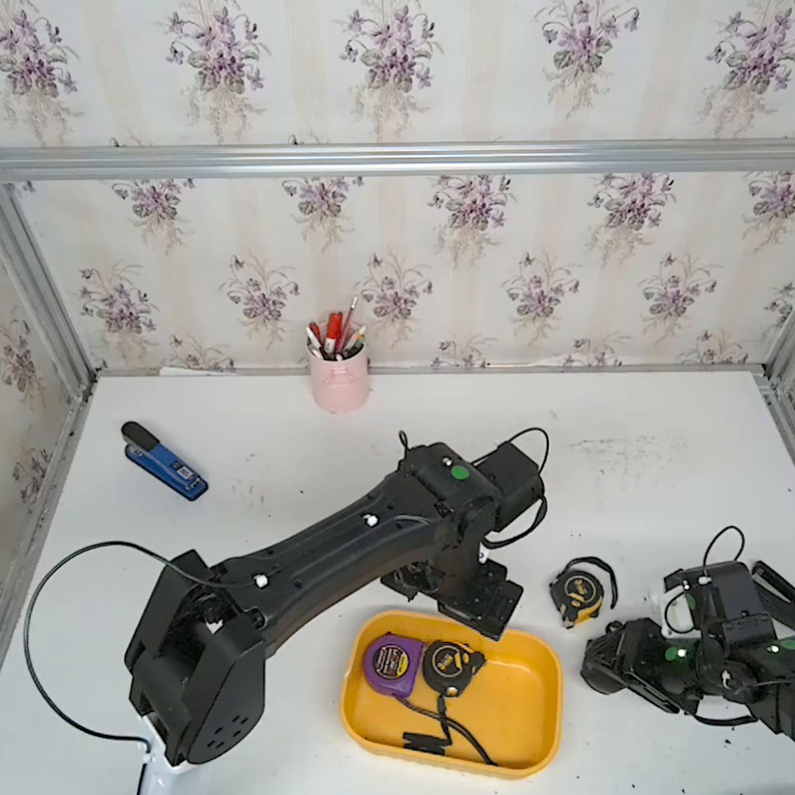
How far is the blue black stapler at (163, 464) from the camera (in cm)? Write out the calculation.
Endpoints: (120, 431), (206, 496)
Actual size ≈ 16.0 cm
Size in pixels = √((206 - 120)² + (496 - 431)²) = 108 px
Focal length ≈ 730 px
Distance = focal length × actual size / size in pixels = 730 × 16.0 / 108 = 108.1 cm
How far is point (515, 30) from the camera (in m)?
0.882
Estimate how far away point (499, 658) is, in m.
0.901
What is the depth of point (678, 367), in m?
1.271
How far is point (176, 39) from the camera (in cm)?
87.0
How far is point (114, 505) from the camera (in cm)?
106.9
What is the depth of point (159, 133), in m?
0.958
